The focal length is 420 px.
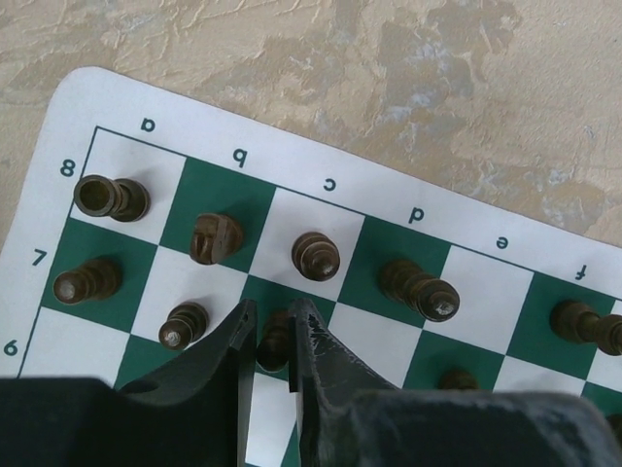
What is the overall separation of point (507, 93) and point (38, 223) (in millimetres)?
194

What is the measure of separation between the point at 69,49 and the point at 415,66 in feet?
0.448

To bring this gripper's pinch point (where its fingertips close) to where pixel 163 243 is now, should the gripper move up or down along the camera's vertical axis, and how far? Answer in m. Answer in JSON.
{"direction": "up", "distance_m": 0.022}

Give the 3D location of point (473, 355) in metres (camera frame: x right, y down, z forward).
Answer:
(0.067, 0.050, 0.172)

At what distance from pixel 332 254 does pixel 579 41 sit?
0.142 meters

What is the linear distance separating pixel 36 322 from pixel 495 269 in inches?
7.27

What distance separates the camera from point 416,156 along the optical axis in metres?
0.170

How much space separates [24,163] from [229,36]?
9.5cm

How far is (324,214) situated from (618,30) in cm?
14.3

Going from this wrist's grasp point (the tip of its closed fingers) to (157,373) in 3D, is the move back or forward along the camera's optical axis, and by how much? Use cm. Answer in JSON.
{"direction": "back", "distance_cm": 6.7}

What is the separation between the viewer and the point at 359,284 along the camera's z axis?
168 millimetres

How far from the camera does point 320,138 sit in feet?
0.548

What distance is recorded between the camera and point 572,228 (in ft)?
0.574

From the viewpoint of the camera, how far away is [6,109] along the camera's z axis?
159mm

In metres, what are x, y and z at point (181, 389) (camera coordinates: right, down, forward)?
(-0.022, 0.026, 0.069)

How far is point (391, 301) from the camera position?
0.554 ft

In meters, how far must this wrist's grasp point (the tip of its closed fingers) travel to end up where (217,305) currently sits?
0.031

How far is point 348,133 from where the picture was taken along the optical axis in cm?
16.8

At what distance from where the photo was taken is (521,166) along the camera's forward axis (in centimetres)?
17.3

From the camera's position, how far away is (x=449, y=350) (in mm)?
171

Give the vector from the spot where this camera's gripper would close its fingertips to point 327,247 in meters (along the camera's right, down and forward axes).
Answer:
(0.016, -0.022, -0.016)

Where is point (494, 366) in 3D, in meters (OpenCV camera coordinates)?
(0.076, 0.055, 0.173)
